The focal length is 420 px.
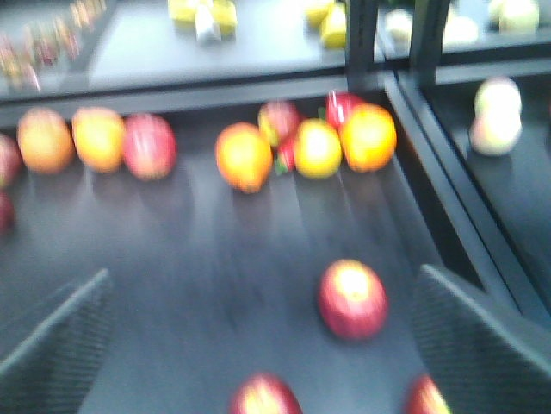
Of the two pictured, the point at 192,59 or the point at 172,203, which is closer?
the point at 172,203

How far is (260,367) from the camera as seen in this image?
50.8 centimetres

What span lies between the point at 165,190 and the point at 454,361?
70.3cm

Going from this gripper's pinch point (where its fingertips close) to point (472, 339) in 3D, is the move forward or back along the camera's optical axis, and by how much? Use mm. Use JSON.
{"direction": "back", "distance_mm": 34}

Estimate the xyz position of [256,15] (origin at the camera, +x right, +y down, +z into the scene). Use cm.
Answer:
(-2.7, -51.5, 128.3)

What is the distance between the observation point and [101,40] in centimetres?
122.6

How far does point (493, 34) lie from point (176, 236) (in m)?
0.922

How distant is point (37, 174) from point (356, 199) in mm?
603

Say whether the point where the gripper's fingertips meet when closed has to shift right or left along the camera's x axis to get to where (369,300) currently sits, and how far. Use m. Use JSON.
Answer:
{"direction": "right", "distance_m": 0.117}

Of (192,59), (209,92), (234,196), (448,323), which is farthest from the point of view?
(192,59)

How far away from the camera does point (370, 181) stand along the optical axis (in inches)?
28.52

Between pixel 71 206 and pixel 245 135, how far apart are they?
0.332 meters

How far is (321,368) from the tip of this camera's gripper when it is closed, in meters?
0.425

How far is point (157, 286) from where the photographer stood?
1.996ft

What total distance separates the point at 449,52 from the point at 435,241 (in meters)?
0.461

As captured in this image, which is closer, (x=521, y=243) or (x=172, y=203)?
(x=521, y=243)

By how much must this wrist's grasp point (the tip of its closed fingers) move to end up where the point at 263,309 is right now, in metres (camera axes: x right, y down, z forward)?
(-0.003, 0.129, 0.444)

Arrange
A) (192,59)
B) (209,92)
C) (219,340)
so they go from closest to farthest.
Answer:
(219,340), (209,92), (192,59)

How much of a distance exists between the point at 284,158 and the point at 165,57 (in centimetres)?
57.5

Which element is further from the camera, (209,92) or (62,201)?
(209,92)

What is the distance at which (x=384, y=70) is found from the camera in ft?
2.916

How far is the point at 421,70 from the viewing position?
32.66 inches

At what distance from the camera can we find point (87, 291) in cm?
9.8

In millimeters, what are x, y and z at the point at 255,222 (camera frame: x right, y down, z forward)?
(-17, 54, 681)

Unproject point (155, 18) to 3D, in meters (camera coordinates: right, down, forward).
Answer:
(-0.347, -0.532, 1.348)

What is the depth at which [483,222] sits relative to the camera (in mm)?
551

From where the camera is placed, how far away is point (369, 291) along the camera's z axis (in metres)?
0.490
